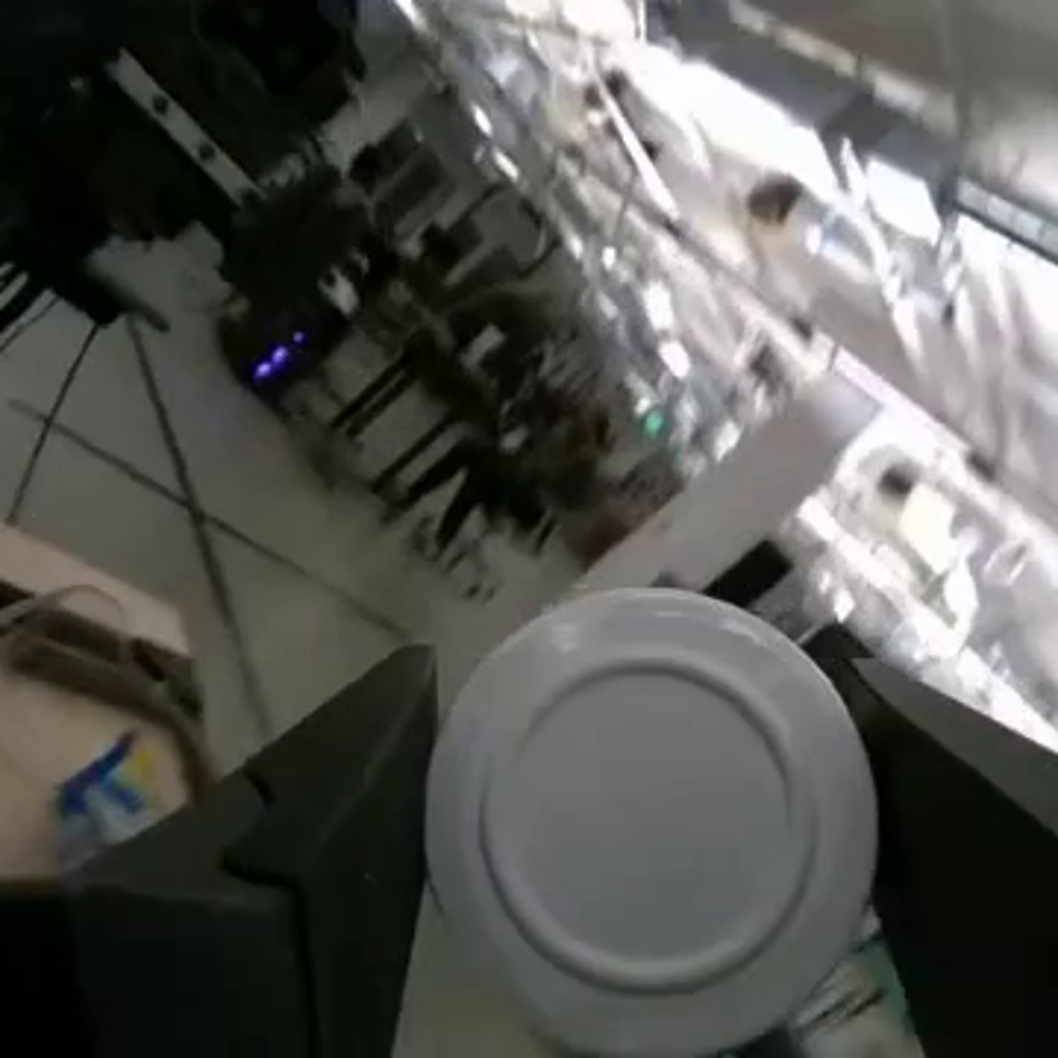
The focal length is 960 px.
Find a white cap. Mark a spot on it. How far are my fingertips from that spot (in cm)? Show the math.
Where the fingertips would meet: pixel (645, 696), depth ≈ 10.9 cm
White cap: pixel (653, 818), depth ≈ 8.8 cm
Forward = object depth - fingertip depth = 8.8 - 10.9 = -2.1 cm
Right of the fingertips ≈ -0.1 cm
Down from the fingertips ≈ 0.8 cm
Distance = √(forward² + right² + down²) = √((-2.1)² + (-0.1)² + 0.8²) = 2.2 cm
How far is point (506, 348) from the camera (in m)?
5.419
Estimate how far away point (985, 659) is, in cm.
448.7
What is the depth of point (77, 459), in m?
3.120
